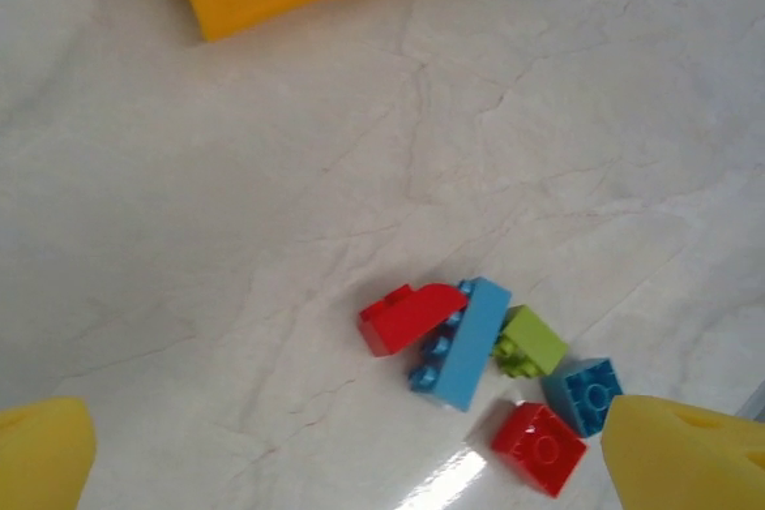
Q1. If a caption for this image read 'the lime brick @ (530, 343) is on the right, the curved red brick @ (410, 317) is on the left', would the caption contain an error?
A1. no

Q2. When the curved red brick @ (410, 317) is pulled away from the square red brick @ (541, 448), which side of the curved red brick @ (410, 317) goes first, left or right?
A2. left

Q3. If the camera were level and pointing due north, would the lime brick @ (530, 343) be toward the east or west?
A3. east

Q4. With a barrier placed midway between the small blue brick @ (584, 391) and the long blue brick @ (462, 343), which side of it in the image, right or left, would the arm reach to grab the small blue brick @ (584, 391)?
A4. right

Q5. Which way, right or left in the camera view, would the small blue brick @ (584, 391) need to slide to close the horizontal gap with the long blue brick @ (462, 343)?
A5. left

